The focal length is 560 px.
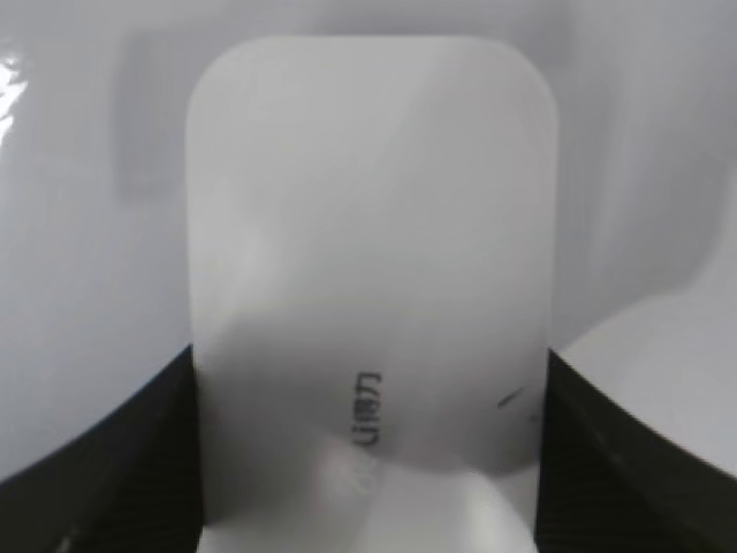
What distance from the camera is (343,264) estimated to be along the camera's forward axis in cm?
9.4

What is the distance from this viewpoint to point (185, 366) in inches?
3.92

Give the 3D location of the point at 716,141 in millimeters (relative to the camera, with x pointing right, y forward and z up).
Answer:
(76, 125, 25)

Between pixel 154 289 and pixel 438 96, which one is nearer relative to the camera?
pixel 438 96

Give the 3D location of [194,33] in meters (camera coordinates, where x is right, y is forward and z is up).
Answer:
(-0.036, 0.116, 0.045)

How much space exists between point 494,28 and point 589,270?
0.190 feet

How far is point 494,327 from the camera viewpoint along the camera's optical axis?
0.312 ft

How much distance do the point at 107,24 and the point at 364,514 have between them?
107 millimetres

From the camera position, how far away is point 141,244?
0.126 meters

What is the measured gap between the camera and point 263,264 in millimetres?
95

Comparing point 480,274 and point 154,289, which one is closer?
point 480,274

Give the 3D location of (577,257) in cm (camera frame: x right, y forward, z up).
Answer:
(4.8, 13.1, -0.1)

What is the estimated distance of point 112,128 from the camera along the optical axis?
0.394 feet

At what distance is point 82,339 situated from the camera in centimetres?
13.1

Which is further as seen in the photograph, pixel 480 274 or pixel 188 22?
pixel 188 22

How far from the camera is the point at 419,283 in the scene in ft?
0.308

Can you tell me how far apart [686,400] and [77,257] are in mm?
148

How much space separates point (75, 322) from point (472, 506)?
0.313 feet

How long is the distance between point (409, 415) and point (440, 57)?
5.9cm

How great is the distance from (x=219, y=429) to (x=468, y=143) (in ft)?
0.215

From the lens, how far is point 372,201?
0.303ft
